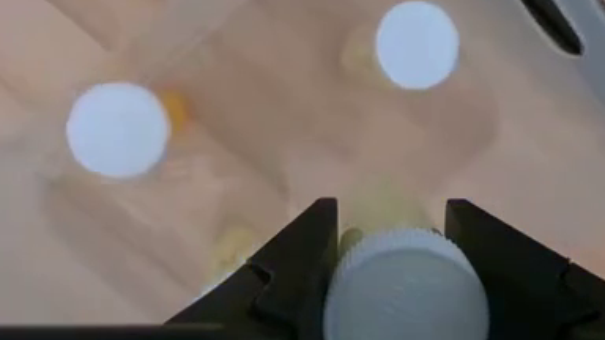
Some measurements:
Between pixel 467,166 and pixel 73,18, which is at greater depth?
[1] pixel 467,166
[2] pixel 73,18
Answer:
1
Under 0.1 m from the camera, pixel 547,303?
[1] No
[2] Yes
Answer:
2
From the camera, how far is pixel 142,107?
[1] 0.146 m
[2] 0.074 m
Answer:
1
Estimate the camera's range to pixel 396,139.
[1] 0.132 m
[2] 0.078 m
[3] 0.379 m
[4] 0.223 m
Answer:
4
